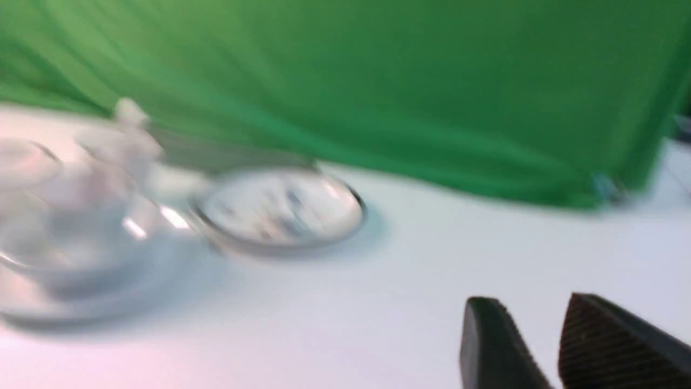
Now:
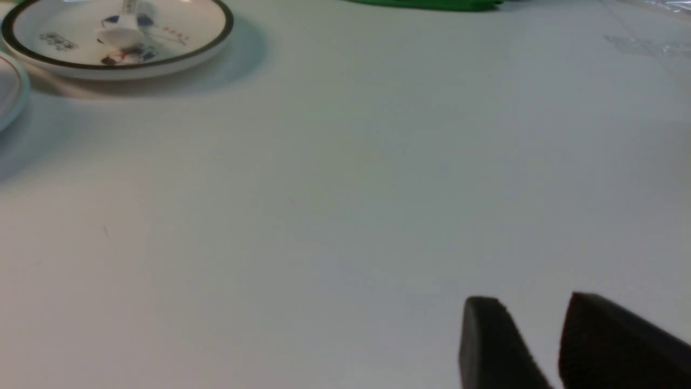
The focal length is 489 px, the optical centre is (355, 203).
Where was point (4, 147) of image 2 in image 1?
[181, 300]
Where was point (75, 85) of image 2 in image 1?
[238, 252]
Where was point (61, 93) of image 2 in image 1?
[227, 258]
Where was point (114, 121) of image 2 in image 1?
[264, 289]
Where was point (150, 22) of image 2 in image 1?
[299, 204]
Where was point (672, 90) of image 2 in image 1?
out of view
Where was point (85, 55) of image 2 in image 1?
[249, 228]
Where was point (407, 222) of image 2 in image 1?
out of view
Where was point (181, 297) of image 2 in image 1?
out of view
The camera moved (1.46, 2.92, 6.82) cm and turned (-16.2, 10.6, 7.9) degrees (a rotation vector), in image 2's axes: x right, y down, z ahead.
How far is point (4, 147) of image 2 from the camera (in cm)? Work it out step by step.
Match in image 1: (181, 300)
Lens distortion: small
With the camera's turn undone = (181, 300) rotated by (16.2, -10.6, -7.9) degrees = (83, 194)
Disparity in x = 83 - 4 = 79 px
Pixels from centre = 83 - 355 = -272 px
Depth = (focal length * move right - pixels from centre * move ahead) / disparity = (489 * 1.46 - (-272) * 6.82) / 79 = (713.94 - (-1855.04)) / 79 = 2568.98 / 79 = 32.5 cm
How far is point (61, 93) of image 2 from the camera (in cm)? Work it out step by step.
Match in image 1: (227, 258)
Lens distortion: small
With the camera's turn undone = (227, 258) rotated by (16.2, -10.6, -7.9) degrees = (123, 143)
Disparity in x = 123 - 61 = 62 px
Pixels from centre = 123 - 355 = -232 px
Depth = (focal length * move right - pixels from centre * move ahead) / disparity = (489 * 1.46 - (-232) * 6.82) / 62 = (713.94 - (-1582.24)) / 62 = 2296.18 / 62 = 37.0 cm
